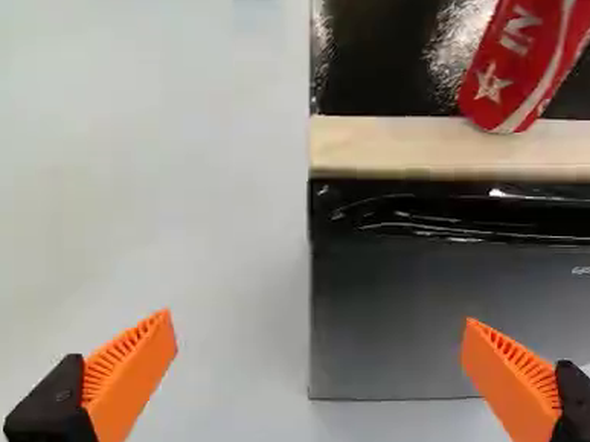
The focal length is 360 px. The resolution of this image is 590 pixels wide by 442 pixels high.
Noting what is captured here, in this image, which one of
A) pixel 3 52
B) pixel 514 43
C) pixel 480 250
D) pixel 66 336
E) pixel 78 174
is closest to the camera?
pixel 514 43

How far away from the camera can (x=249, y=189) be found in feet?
4.11

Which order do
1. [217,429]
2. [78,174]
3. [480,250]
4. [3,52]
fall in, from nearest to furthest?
[480,250], [217,429], [78,174], [3,52]

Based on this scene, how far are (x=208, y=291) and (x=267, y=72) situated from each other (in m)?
1.02

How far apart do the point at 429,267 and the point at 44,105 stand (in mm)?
1696

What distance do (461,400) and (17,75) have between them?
202.5cm

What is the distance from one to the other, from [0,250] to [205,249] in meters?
0.60

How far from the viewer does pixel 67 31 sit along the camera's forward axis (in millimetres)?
1800

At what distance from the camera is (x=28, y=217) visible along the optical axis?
47.48 inches

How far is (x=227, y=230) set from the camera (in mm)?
1163

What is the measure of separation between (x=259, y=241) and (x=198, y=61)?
965 mm

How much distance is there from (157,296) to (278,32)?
1.36m

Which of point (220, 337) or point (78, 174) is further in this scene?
point (78, 174)

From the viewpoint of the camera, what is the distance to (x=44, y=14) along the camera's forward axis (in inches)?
74.25

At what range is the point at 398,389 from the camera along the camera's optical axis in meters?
0.72

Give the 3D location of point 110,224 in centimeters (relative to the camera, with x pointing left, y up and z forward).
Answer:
(57.2, -1.5, 118.5)

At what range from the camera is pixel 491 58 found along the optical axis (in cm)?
23.0

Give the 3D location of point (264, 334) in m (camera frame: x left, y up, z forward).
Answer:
(0.080, -0.306, 0.970)

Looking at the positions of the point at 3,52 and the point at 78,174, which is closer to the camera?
the point at 78,174

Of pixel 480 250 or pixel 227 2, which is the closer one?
pixel 480 250

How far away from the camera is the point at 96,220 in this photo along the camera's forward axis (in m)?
1.20

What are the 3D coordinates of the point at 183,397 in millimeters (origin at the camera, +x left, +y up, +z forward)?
(271, -432, 887)

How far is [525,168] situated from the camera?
0.786 ft
